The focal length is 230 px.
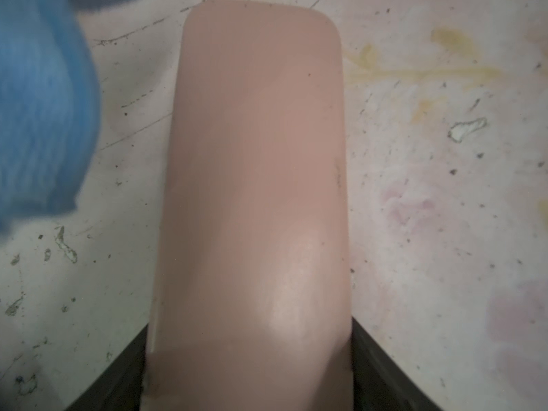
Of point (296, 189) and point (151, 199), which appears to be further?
point (151, 199)

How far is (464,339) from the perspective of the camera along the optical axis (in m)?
0.11

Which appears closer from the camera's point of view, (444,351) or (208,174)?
(208,174)

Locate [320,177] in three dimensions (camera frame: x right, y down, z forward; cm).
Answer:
(1.7, -1.0, 8.8)

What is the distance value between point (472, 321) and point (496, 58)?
0.12 meters

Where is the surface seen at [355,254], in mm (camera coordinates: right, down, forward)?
(37, 22, 113)

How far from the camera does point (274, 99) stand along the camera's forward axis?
0.09m

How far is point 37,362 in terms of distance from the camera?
0.11 m

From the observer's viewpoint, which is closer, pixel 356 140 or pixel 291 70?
pixel 291 70

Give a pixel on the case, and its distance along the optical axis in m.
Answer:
[252, 177], 0.081 m

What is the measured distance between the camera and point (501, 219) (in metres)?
0.11

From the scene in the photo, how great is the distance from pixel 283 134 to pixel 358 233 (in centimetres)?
5.9

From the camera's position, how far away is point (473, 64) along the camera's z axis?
0.417ft

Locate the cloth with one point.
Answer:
(4, 107)

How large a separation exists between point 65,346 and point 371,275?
0.512 feet

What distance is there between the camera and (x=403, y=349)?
4.19 inches

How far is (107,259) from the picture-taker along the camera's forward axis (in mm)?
116

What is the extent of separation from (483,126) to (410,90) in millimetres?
36

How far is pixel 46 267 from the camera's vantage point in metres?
0.12
